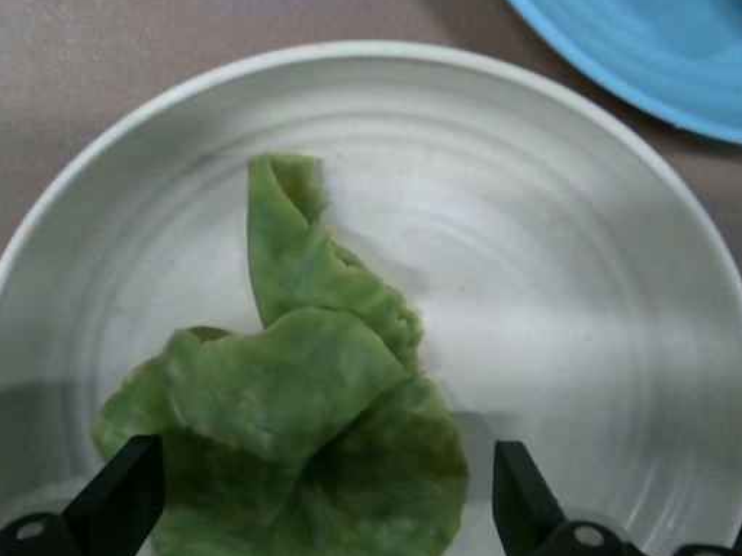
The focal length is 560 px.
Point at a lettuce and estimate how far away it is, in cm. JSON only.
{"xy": [304, 439], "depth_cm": 14.2}
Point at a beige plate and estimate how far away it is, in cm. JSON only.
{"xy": [622, 278], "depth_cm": 14.5}
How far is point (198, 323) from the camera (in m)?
0.152
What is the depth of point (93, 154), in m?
0.121
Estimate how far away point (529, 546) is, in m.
0.116
